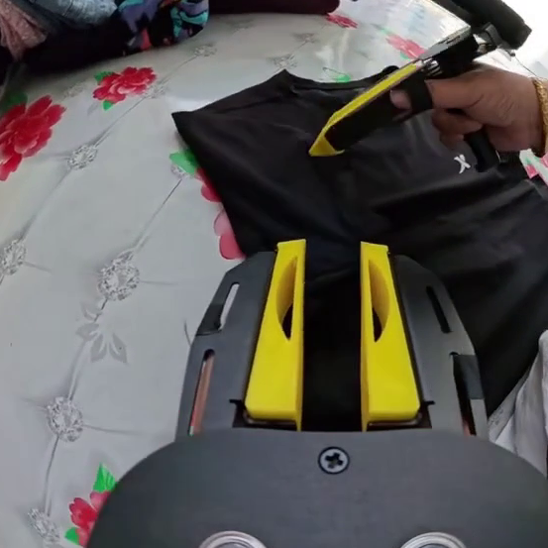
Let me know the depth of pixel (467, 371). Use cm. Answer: 6.4 cm.
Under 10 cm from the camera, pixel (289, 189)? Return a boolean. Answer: False
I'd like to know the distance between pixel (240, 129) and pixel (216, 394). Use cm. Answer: 25.7 cm.
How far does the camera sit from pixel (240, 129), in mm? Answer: 259 mm.
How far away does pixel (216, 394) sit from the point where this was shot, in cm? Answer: 7.0 cm.
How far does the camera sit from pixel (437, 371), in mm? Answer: 64 mm.
